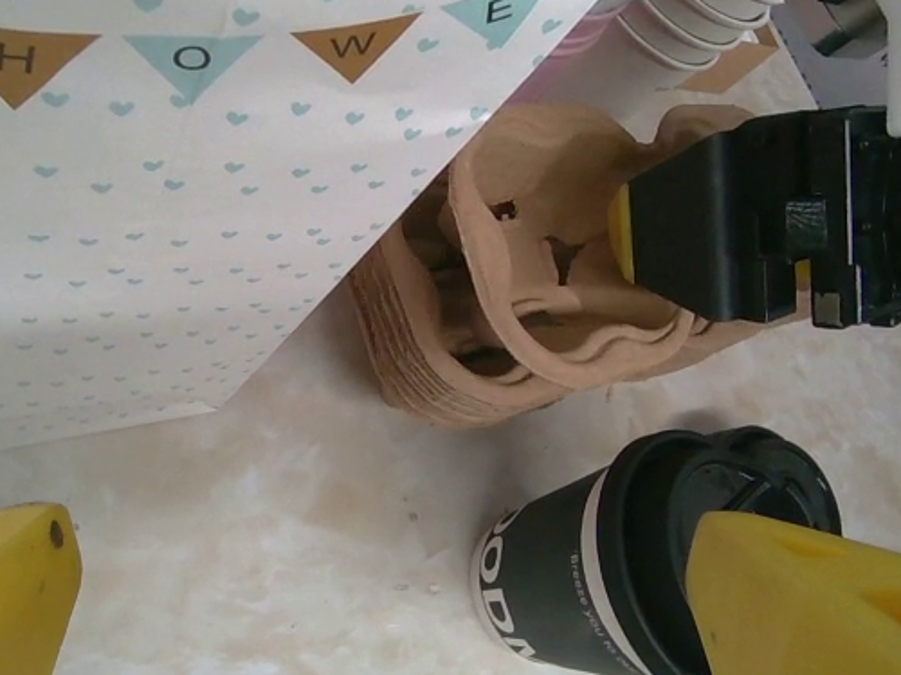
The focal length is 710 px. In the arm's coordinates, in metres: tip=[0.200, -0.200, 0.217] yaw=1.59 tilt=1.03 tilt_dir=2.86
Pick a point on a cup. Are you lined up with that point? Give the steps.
Cup: at (577, 575)
Going straight down, the gripper lands at: (131, 622)
Error right in the image ≈ 0.131 m
Error up in the image ≈ 0.014 m
Image right, in the arm's axes = (cos(yaw), sin(yaw)) = (cos(1.59), sin(1.59)) = (-0.019, 1.000)
Image up, in the arm's axes = (-sin(yaw), cos(yaw)) = (-1.000, -0.019)
Move = error right × image right + error up × image up = 0.131 × (-0.019, 1.000) + 0.014 × (-1.000, -0.019) = (-0.016, 0.131) m
Goal = tip + move = (0.200, -0.200) + (-0.016, 0.131) = (0.184, -0.069) m
Length of the move = √((-0.016)² + 0.131²) = 0.132 m
Lined up (within 0.02 m)? 0.132 ≥ 0.02, so no
